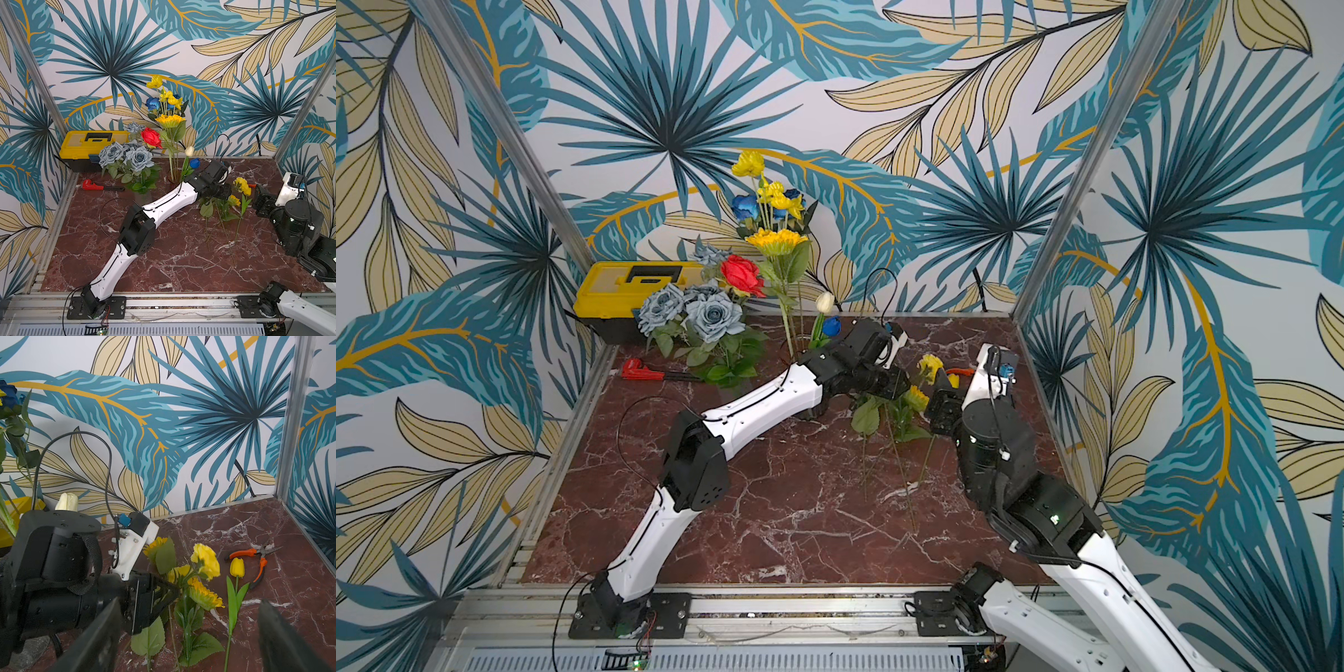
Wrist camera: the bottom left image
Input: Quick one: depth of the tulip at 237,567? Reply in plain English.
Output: About 46.9 centimeters from the camera.
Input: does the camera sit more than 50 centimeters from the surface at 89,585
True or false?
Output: false
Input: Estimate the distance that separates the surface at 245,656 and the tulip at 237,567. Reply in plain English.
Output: They're about 16.9 centimeters apart.
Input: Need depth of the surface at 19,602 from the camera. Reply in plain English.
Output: That's 18.2 centimeters.
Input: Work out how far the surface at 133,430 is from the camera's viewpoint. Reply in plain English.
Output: I'd estimate 58.1 centimeters.
